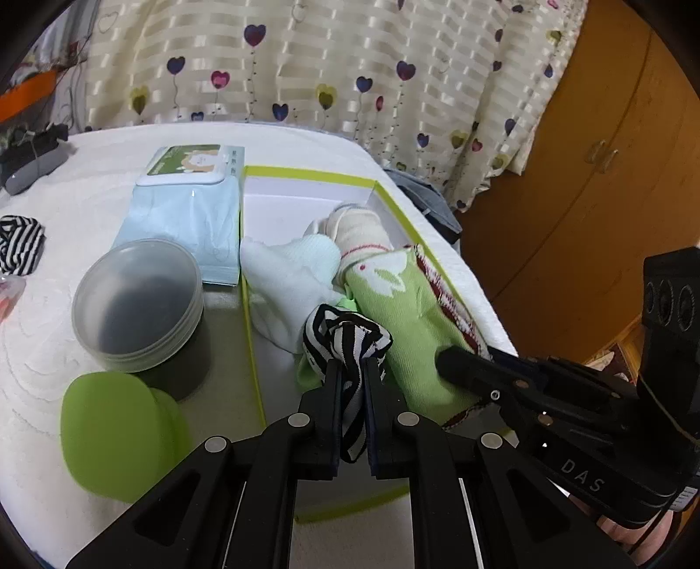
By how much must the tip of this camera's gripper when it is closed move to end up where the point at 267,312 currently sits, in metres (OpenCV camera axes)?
(-0.045, -0.026, 0.015)

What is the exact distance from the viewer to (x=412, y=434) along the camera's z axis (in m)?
0.07

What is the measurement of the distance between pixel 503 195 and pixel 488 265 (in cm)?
27.2

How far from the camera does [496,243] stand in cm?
88.1

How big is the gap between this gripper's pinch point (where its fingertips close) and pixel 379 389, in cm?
3.8

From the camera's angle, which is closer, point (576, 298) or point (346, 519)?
point (346, 519)

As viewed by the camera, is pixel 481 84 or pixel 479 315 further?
pixel 481 84

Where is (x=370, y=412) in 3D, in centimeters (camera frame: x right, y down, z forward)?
(0.7, 3.8, 8.2)

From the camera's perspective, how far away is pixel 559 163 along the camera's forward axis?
0.60 meters

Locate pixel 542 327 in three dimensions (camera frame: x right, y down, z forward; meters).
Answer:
(0.657, 0.105, 0.744)

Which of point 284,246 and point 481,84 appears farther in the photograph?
point 481,84

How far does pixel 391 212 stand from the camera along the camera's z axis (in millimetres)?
271

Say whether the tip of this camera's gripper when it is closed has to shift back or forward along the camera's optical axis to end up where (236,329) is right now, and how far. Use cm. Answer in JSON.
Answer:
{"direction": "forward", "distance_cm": 2.8}

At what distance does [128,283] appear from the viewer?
3.65 inches

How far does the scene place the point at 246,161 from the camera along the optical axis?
0.994 ft

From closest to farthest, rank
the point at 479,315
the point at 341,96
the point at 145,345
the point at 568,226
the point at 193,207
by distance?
1. the point at 145,345
2. the point at 193,207
3. the point at 479,315
4. the point at 341,96
5. the point at 568,226

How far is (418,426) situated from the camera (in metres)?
0.07

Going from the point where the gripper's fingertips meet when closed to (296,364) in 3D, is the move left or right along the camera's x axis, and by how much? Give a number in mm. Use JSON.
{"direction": "left", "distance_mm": 31}

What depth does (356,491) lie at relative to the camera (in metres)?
0.12

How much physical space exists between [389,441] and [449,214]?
2.394ft

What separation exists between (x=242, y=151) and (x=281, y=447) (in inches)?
9.68

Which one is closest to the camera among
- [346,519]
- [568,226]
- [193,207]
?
[346,519]

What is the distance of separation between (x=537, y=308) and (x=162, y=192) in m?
0.99

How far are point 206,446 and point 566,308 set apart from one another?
0.94m

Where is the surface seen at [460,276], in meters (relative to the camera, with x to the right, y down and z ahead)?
(0.121, -0.022, 0.278)

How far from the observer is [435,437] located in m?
0.07

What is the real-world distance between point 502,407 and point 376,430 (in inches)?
2.65
